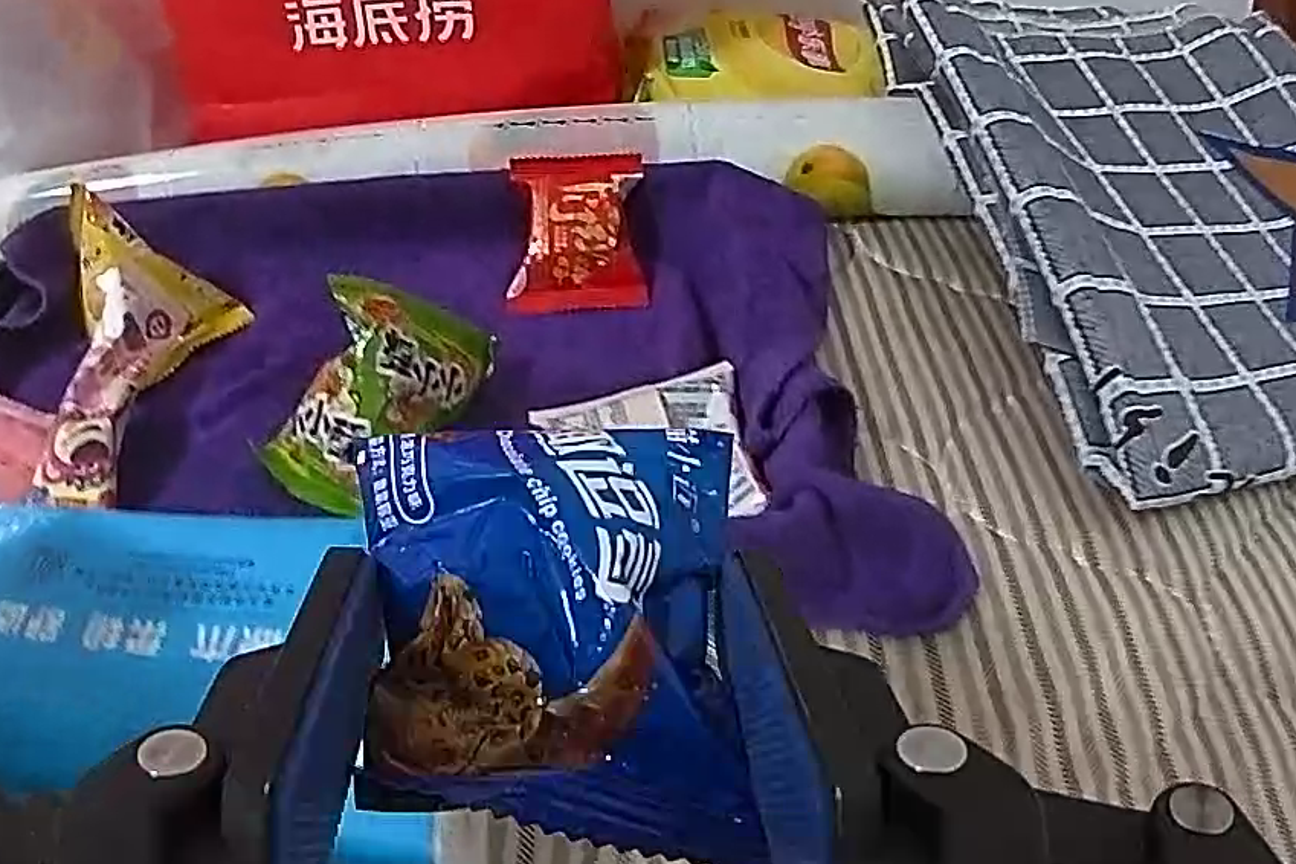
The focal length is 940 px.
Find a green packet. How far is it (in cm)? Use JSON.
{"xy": [406, 371], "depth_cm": 28.7}
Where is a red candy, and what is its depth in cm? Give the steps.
Location: (576, 261)
Endpoints: (573, 157), (578, 308)
Size in the image = sqrt((578 - 573)^2 + (308 - 157)^2) = 151 px
True size ≈ 6.5 cm
Distance = focal length * true size / size in the image = 940 * 6.5 / 151 = 40.5 cm
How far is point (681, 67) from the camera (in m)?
0.460
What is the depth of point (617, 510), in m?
0.115
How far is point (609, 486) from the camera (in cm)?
11.8
